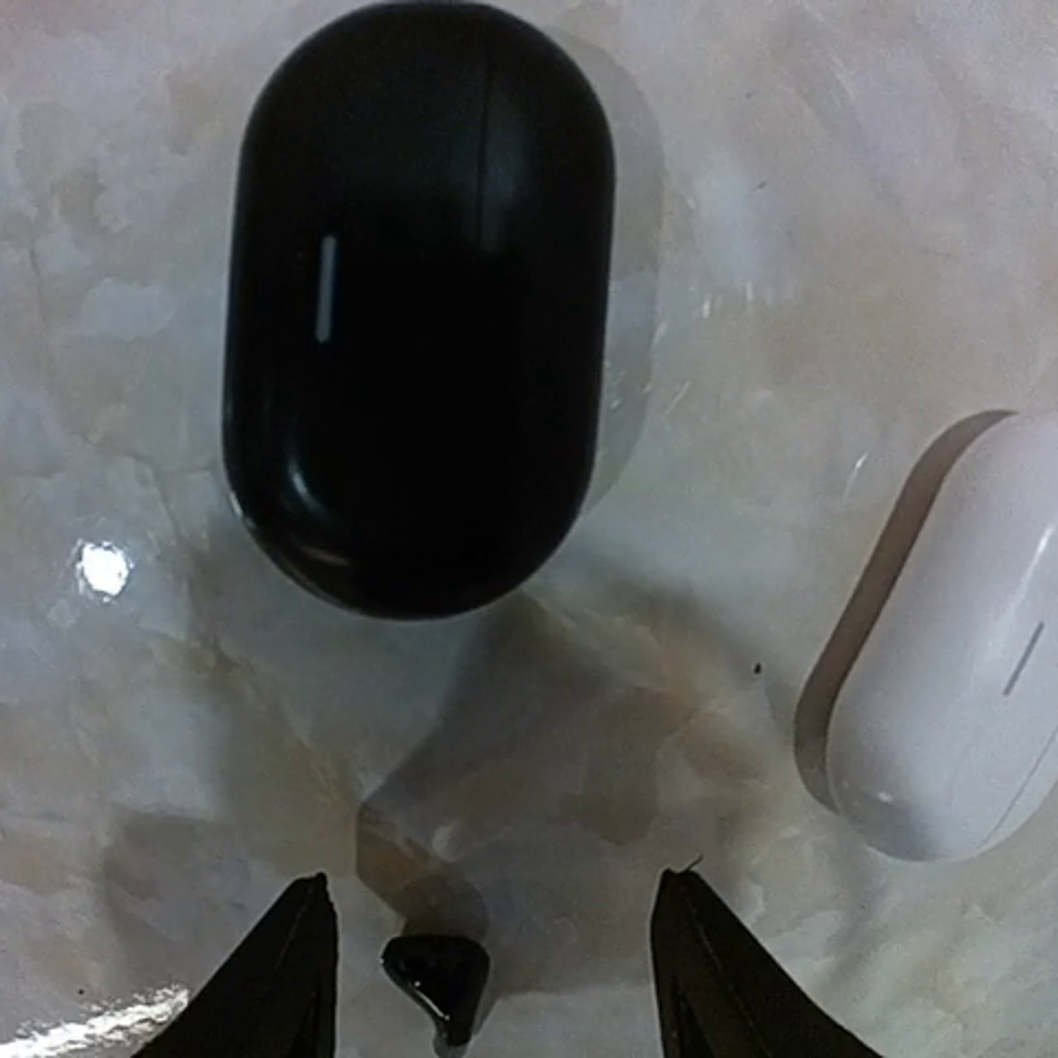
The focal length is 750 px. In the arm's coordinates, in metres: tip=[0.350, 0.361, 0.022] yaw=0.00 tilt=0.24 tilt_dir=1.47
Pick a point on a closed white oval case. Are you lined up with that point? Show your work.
Closed white oval case: at (988, 640)
Spot straight below the gripper: (492, 863)
Gap right in the image: about 0.062 m
Gap up in the image: about 0.039 m
Image right, in the arm's axes = (cos(yaw), sin(yaw)) = (cos(0.00), sin(0.00)) = (1.000, 0.000)
Image up, in the arm's axes = (-sin(yaw), cos(yaw)) = (0.000, 1.000)
Move = gap right * image right + gap up * image up = 0.062 * (1.000, 0.000) + 0.039 * (0.000, 1.000) = (0.062, 0.039) m
Goal = tip + move = (0.350, 0.361) + (0.062, 0.039) = (0.412, 0.400) m
Distance to move = sqrt(0.062^2 + 0.039^2) = 0.073 m
Lined up (within 0.02 m)? 0.073 >= 0.02, so no
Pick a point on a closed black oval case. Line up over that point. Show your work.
Closed black oval case: at (417, 298)
Spot straight below the gripper: (492, 863)
Gap right in the image: about -0.006 m
Gap up in the image: about 0.077 m
Image right, in the arm's axes = (cos(yaw), sin(yaw)) = (cos(0.00), sin(0.00)) = (1.000, 0.000)
Image up, in the arm's axes = (-sin(yaw), cos(yaw)) = (0.000, 1.000)
Move = gap right * image right + gap up * image up = -0.006 * (1.000, 0.000) + 0.077 * (0.000, 1.000) = (-0.006, 0.077) m
Goal = tip + move = (0.350, 0.361) + (-0.006, 0.077) = (0.344, 0.438) m
Distance to move = sqrt((-0.006)^2 + 0.077^2) = 0.077 m
Lined up to begin with (within 0.02 m)? 0.077 >= 0.02, so no
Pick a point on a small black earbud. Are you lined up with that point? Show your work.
Small black earbud: at (437, 970)
Spot straight below the gripper: (492, 863)
Gap right in the image: about -0.009 m
Gap up in the image: about -0.016 m
Image right, in the arm's axes = (cos(yaw), sin(yaw)) = (cos(0.00), sin(0.00)) = (1.000, 0.000)
Image up, in the arm's axes = (-sin(yaw), cos(yaw)) = (0.000, 1.000)
Move = gap right * image right + gap up * image up = -0.009 * (1.000, 0.000) + (-0.016) * (0.000, 1.000) = (-0.009, -0.016) m
Goal = tip + move = (0.350, 0.361) + (-0.009, -0.016) = (0.341, 0.345) m
Distance to move = sqrt((-0.009)^2 + (-0.016)^2) = 0.018 m
Lined up (within 0.02 m)? 0.018 < 0.02, so yes
